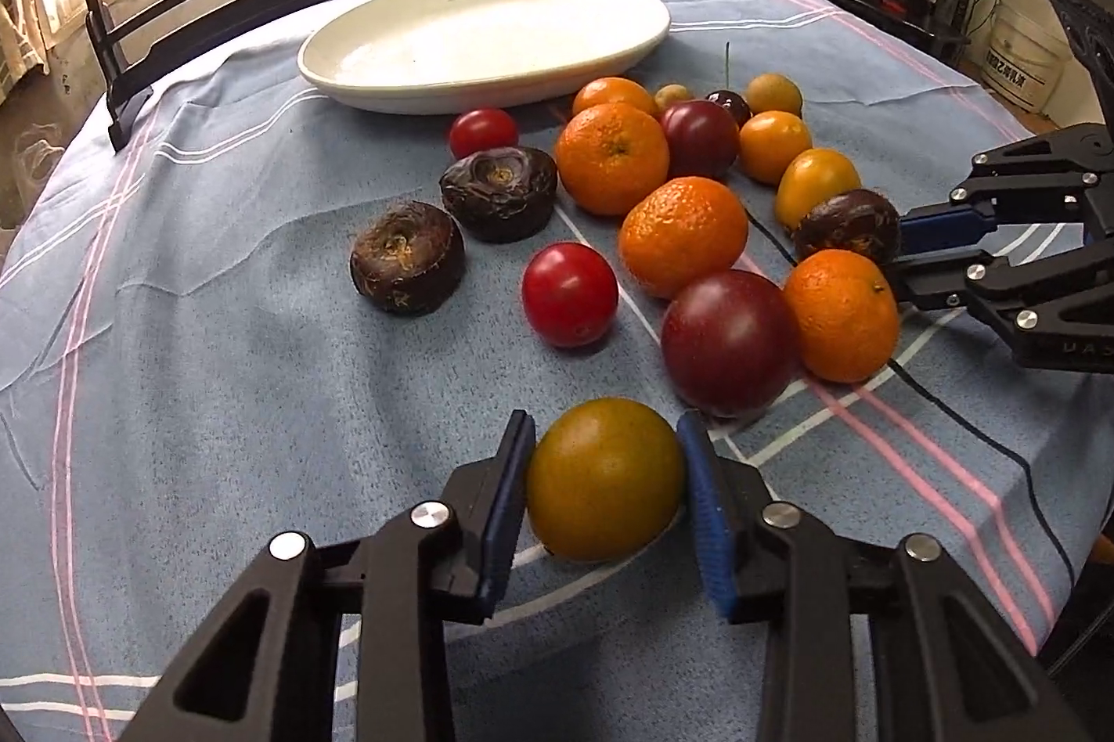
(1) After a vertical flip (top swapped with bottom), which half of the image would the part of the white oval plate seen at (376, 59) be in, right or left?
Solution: Left.
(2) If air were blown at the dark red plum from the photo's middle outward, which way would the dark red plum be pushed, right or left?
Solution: Right.
